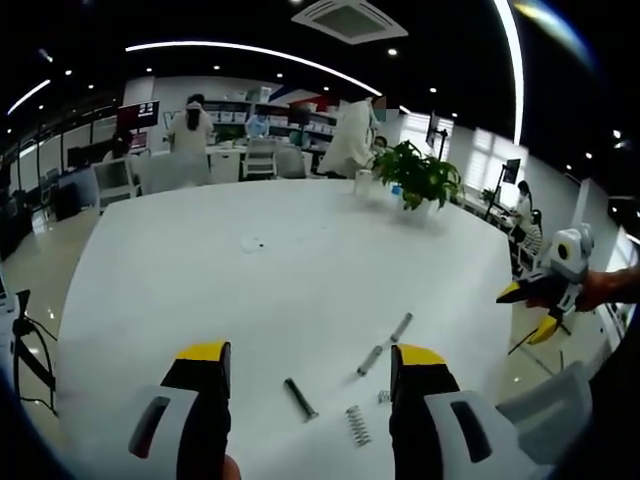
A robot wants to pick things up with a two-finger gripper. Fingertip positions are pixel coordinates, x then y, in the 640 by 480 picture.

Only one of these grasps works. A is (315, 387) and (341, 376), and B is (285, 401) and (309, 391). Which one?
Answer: B

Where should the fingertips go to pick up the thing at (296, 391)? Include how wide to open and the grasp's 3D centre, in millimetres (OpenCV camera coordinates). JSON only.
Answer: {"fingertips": [[287, 404], [309, 392]], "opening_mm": 31, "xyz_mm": [-18, 174, 202]}

